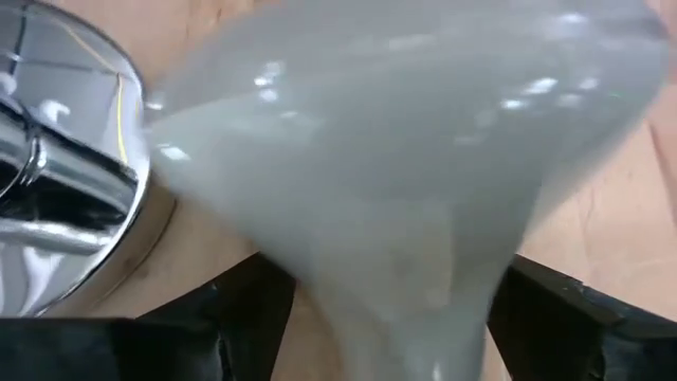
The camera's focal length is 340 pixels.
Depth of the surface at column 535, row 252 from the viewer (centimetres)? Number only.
12.5

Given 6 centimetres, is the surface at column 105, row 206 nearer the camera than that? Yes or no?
no

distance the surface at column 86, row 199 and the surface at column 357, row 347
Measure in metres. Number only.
0.087

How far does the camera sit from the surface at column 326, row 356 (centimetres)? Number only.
10.5

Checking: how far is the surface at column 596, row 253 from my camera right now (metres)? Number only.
0.129

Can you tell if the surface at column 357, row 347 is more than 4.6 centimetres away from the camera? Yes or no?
yes

